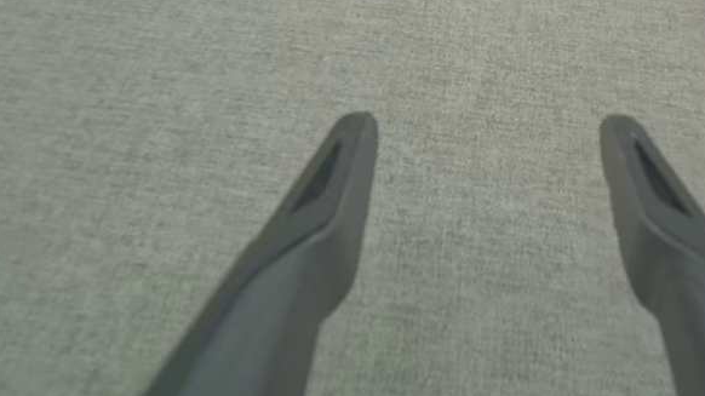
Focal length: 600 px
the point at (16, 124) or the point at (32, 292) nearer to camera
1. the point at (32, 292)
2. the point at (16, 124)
1. the point at (32, 292)
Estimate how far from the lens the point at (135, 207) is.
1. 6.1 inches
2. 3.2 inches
1. 6.1 inches
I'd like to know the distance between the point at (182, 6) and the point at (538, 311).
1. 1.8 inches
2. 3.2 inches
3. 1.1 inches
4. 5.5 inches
4. 5.5 inches
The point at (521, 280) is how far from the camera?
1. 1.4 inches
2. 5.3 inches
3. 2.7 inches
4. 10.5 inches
2. 5.3 inches
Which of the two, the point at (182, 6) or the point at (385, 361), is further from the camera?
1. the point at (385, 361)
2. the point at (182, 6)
2. the point at (182, 6)
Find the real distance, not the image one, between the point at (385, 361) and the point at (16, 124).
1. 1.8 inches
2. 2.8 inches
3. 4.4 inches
3. 4.4 inches
